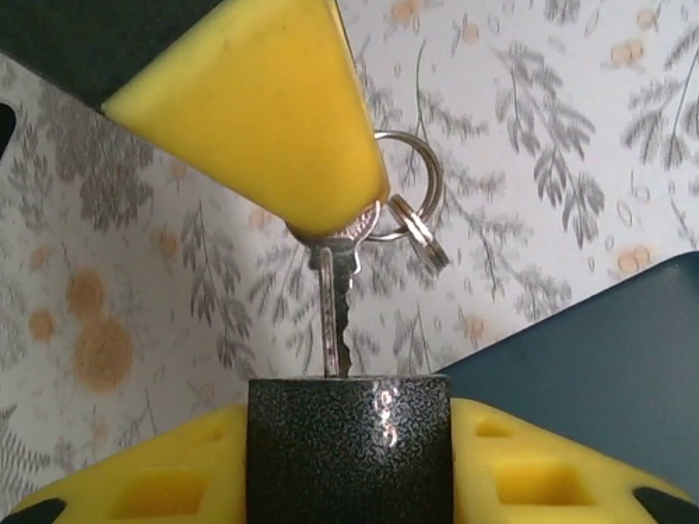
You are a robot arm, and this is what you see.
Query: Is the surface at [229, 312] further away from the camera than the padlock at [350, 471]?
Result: Yes.
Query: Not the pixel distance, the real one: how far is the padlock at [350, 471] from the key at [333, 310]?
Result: 2.6 centimeters.
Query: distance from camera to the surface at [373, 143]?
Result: 8.3 centimeters.
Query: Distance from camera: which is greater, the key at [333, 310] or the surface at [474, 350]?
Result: The surface at [474, 350].
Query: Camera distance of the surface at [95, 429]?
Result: 32.1 centimeters.
